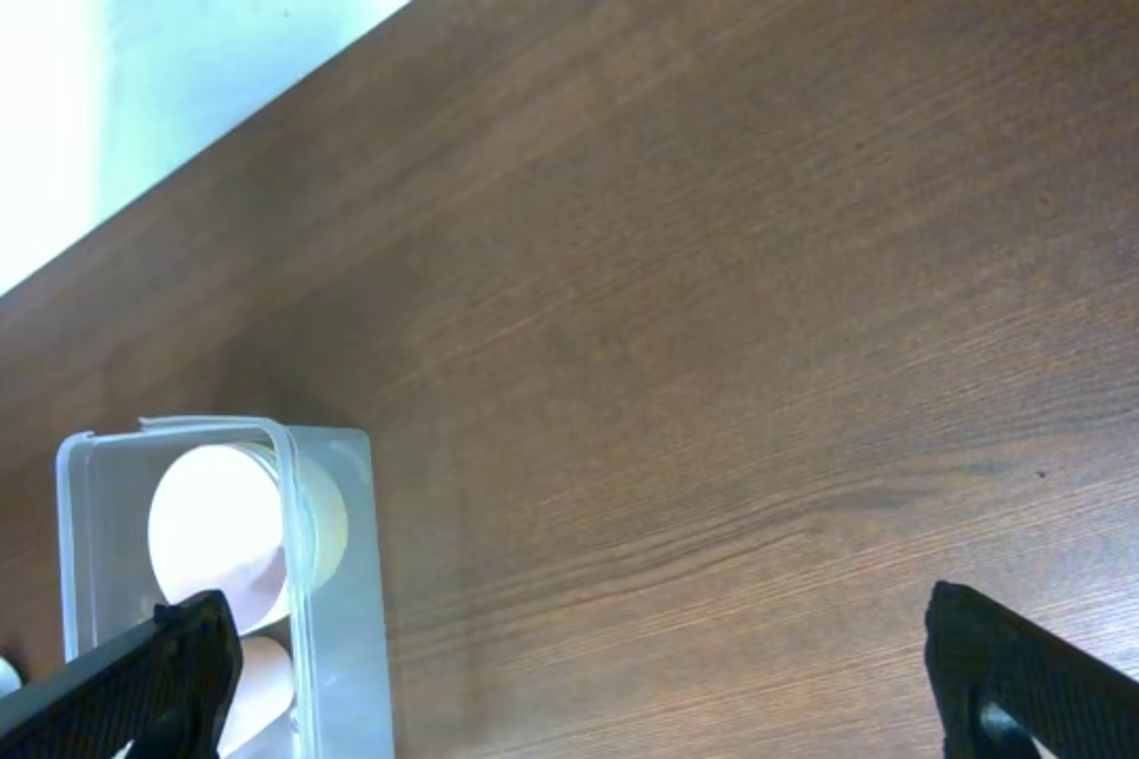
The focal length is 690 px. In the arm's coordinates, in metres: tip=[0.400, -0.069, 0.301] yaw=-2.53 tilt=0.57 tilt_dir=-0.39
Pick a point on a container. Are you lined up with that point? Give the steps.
Container: at (334, 724)
Going straight down, the gripper lands at: (749, 462)
Gap right in the image ≈ -0.238 m
Gap up in the image ≈ -0.160 m
Image right, in the arm's axes = (cos(yaw), sin(yaw)) = (cos(-2.53), sin(-2.53)) = (-0.819, -0.574)
Image up, in the arm's axes = (-sin(yaw), cos(yaw)) = (0.574, -0.819)
Move = gap right × image right + gap up × image up = -0.238 × (-0.819, -0.574) + (-0.160) × (0.574, -0.819) = (0.103, 0.268) m
New position = tip + move = (0.400, -0.069) + (0.103, 0.268) = (0.503, 0.199) m
Distance to move = √(0.103² + 0.268²) = 0.287 m
Lined up (within 0.02 m)? 0.287 ≥ 0.02, so no
